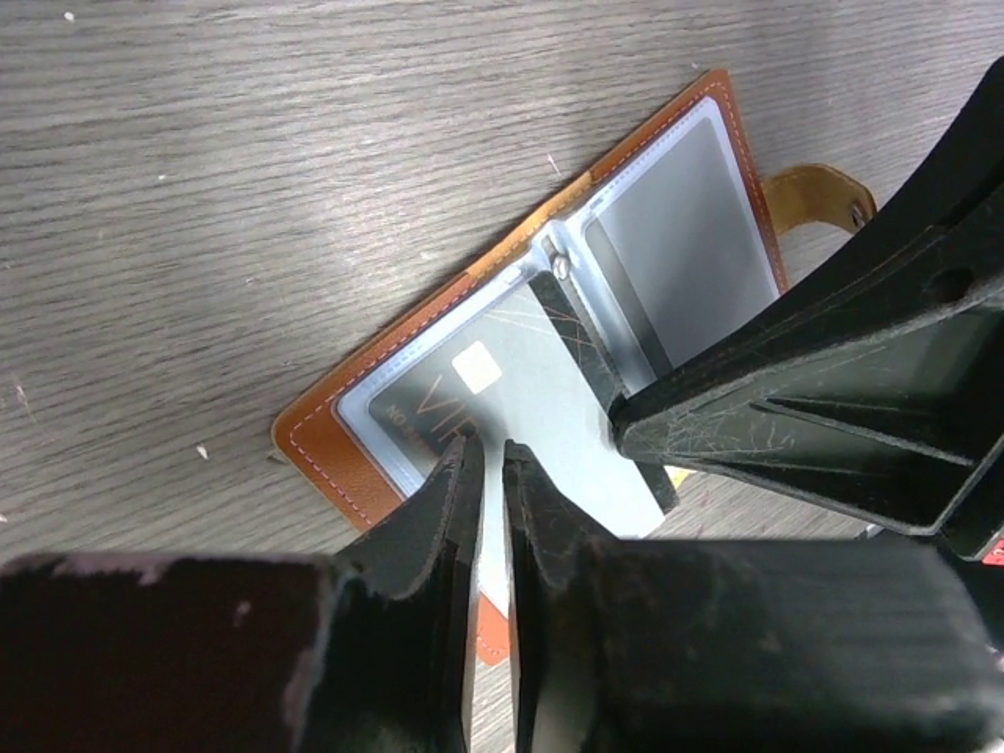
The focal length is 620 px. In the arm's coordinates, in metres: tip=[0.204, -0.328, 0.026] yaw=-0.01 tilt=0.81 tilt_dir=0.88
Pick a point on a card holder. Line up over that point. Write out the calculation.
Card holder: pixel (639, 242)
Where the gripper would land: (466, 441)
Error right in the picture ≈ 0.056 m
Error up in the picture ≈ 0.049 m
Picture right, in the arm's axes = (cos(yaw), sin(yaw)) = (cos(-0.01), sin(-0.01)) = (1.000, -0.010)
Picture up, in the arm's axes = (-sin(yaw), cos(yaw)) = (0.010, 1.000)
Move = error right × picture right + error up × picture up = 0.056 × (1.000, -0.010) + 0.049 × (0.010, 1.000) = (0.056, 0.048) m
New position = tip + move = (0.204, -0.328) + (0.056, 0.048) = (0.260, -0.280) m
Distance to move = √(0.056² + 0.048²) = 0.074 m
Lined up already (within 0.02 m)? 0.074 ≥ 0.02, so no
